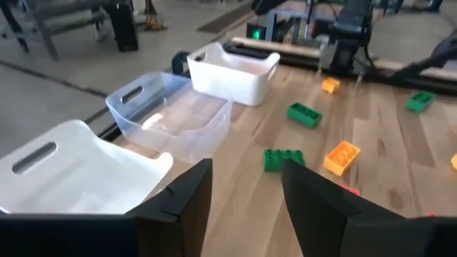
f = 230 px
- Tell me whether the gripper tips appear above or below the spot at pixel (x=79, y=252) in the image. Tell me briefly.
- In the image, the gripper tips are above the spot at pixel (x=79, y=252).
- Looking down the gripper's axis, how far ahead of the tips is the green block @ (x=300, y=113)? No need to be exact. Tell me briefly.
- 14 inches ahead.
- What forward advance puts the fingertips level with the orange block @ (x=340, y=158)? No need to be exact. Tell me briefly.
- 9 inches.
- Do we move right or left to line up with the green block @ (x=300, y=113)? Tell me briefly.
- Right.
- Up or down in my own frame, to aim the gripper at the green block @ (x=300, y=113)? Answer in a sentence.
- The gripper should go down.
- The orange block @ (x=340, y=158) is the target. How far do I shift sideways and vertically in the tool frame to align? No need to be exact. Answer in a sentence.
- Shift 7 inches right and 4 inches down.
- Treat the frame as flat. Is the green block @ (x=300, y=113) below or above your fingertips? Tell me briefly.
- In the frame, the green block @ (x=300, y=113) is above the fingertips.
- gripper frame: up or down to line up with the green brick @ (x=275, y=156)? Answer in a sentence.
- Move the gripper down.
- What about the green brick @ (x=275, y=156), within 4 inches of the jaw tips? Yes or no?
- no
